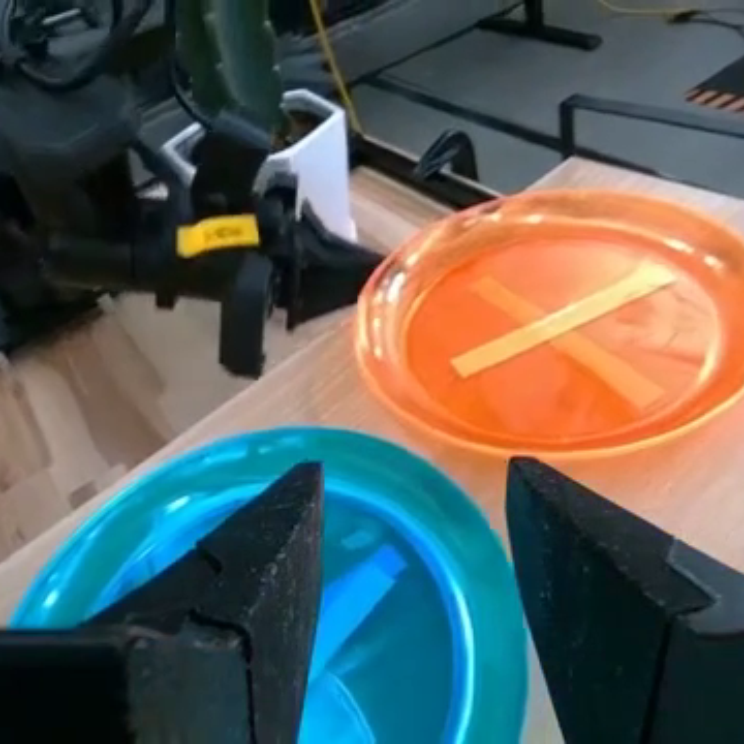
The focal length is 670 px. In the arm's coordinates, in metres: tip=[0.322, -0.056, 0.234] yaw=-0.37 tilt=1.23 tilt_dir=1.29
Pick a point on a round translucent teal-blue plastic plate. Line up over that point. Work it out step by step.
Round translucent teal-blue plastic plate: pixel (416, 670)
Spot straight below the gripper: (484, 691)
Offset right in the image ≈ -0.016 m
Offset up in the image ≈ 0.009 m
Image right, in the arm's axes = (cos(yaw), sin(yaw)) = (cos(-0.37), sin(-0.37)) = (0.932, -0.362)
Image up, in the arm's axes = (-sin(yaw), cos(yaw)) = (0.362, 0.932)
Move = offset right × image right + offset up × image up = -0.016 × (0.932, -0.362) + 0.009 × (0.362, 0.932) = (-0.012, 0.014) m
Target = tip + move = (0.322, -0.056) + (-0.012, 0.014) = (0.310, -0.042) m
Distance to move = √((-0.012)² + 0.014²) = 0.018 m
Already lined up (within 0.02 m)? 0.018 < 0.02, so yes
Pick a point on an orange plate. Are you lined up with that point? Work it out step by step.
Orange plate: pixel (569, 321)
Spot straight below the gripper: (484, 691)
Offset right in the image ≈ 0.053 m
Offset up in the image ≈ 0.145 m
Image right, in the arm's axes = (cos(yaw), sin(yaw)) = (cos(-0.37), sin(-0.37)) = (0.932, -0.362)
Image up, in the arm's axes = (-sin(yaw), cos(yaw)) = (0.362, 0.932)
Move = offset right × image right + offset up × image up = 0.053 × (0.932, -0.362) + 0.145 × (0.362, 0.932) = (0.102, 0.116) m
Target = tip + move = (0.322, -0.056) + (0.102, 0.116) = (0.424, 0.060) m
Distance to move = √(0.102² + 0.116²) = 0.154 m
Lined up (within 0.02 m)? 0.154 ≥ 0.02, so no
